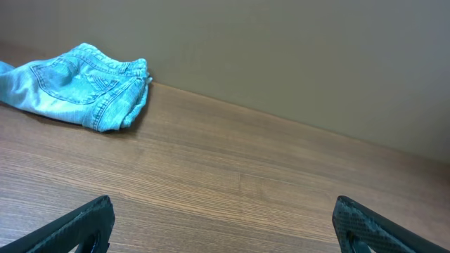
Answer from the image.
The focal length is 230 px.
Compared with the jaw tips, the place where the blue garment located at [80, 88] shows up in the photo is higher.
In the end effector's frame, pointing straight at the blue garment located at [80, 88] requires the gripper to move down.
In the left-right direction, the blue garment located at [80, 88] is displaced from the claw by 27.0 cm to the left.
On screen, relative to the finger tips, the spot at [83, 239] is lower.
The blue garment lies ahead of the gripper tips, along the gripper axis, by 33.9 cm.
